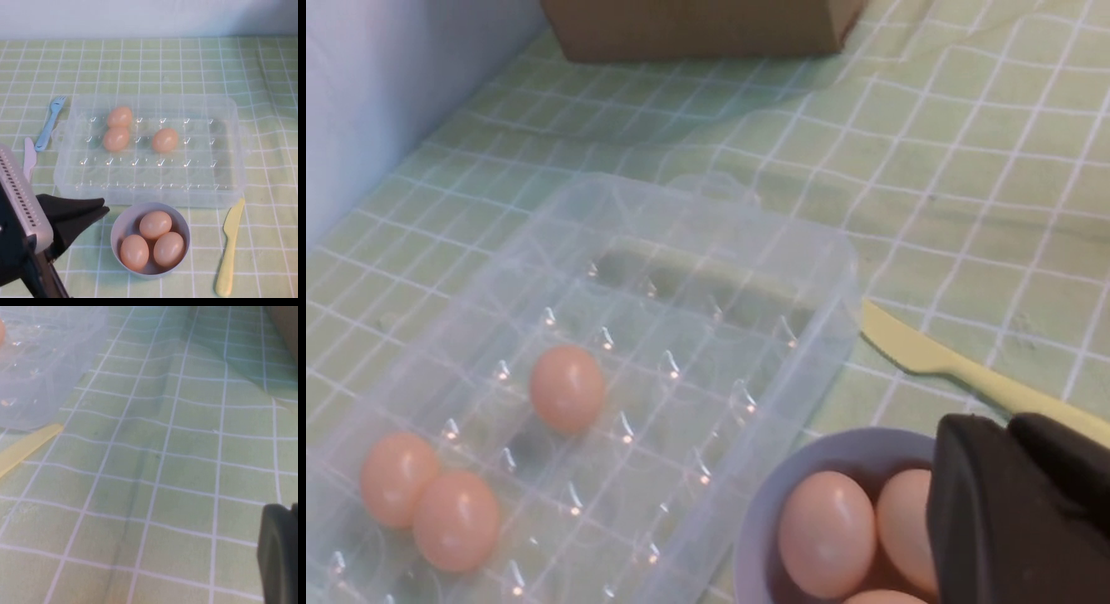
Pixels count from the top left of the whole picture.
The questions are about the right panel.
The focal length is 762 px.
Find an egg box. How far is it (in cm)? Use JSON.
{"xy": [721, 241], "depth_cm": 49.5}
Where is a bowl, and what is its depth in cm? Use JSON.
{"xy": [847, 443], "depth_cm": 34.5}
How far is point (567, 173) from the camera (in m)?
0.634
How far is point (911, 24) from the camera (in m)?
0.615
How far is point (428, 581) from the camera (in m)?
0.413
